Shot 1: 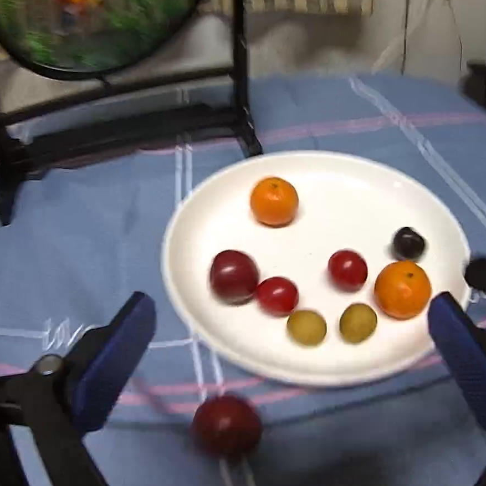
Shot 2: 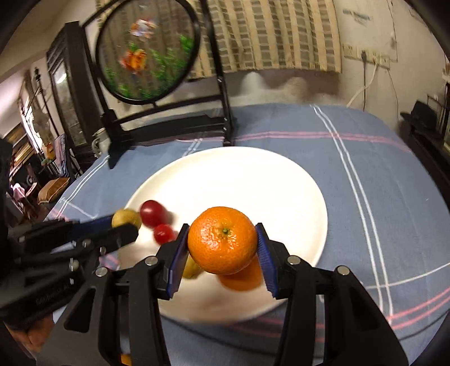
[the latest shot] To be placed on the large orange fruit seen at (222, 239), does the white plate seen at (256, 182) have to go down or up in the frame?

Down

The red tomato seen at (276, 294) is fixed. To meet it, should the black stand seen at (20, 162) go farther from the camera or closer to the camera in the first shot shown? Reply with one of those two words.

Closer

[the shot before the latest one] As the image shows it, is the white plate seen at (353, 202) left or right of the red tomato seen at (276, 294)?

Right

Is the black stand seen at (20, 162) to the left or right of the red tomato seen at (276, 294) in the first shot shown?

Left

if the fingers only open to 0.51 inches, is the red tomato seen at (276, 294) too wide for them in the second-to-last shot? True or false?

True

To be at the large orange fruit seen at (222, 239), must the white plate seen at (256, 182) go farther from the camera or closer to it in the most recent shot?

Closer

